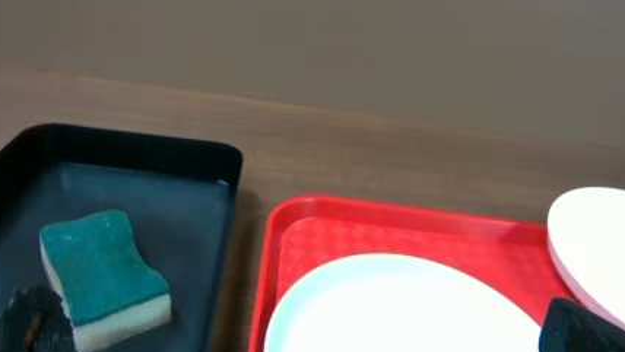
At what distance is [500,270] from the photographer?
38.6 centimetres

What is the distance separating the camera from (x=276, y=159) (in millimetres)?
488

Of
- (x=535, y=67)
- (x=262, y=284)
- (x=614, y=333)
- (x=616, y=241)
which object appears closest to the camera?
(x=614, y=333)

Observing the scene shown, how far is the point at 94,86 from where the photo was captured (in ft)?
1.867

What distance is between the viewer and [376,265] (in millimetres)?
342

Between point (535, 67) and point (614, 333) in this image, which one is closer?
point (614, 333)

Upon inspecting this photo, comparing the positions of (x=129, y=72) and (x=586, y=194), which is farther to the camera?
(x=129, y=72)

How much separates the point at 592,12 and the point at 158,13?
20.49 inches

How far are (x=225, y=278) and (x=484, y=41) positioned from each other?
0.436 metres

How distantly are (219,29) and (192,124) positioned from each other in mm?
127

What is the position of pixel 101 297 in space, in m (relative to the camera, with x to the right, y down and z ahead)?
(-0.118, 0.068, 0.265)

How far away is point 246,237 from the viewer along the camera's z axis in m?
0.377

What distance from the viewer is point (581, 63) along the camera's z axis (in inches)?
23.57

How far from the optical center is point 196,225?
1.225ft

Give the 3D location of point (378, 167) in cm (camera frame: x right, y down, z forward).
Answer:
(7.1, -1.0, 50.8)

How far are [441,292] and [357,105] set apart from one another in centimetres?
33.3

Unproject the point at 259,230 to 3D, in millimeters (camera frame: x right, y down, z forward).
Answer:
(-44, 44, 389)

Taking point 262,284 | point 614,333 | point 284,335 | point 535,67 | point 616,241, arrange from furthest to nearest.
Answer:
point 535,67
point 616,241
point 262,284
point 284,335
point 614,333

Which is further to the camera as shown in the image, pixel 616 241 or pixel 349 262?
pixel 616 241

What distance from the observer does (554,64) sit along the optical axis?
0.599 metres

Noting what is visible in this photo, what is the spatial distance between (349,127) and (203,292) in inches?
12.58

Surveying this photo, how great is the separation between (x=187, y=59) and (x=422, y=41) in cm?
29.2

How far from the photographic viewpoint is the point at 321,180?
468 mm
